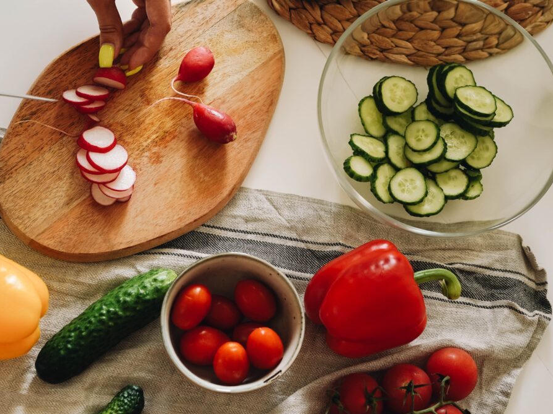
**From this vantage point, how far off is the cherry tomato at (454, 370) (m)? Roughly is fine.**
0.67 m

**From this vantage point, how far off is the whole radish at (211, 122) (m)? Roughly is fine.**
0.69 m

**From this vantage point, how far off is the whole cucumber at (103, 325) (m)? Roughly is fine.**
0.66 m

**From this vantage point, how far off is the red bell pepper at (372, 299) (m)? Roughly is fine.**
0.66 m

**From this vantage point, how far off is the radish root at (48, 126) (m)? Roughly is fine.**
0.70 m

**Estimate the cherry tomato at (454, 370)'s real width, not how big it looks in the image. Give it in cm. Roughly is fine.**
4 cm

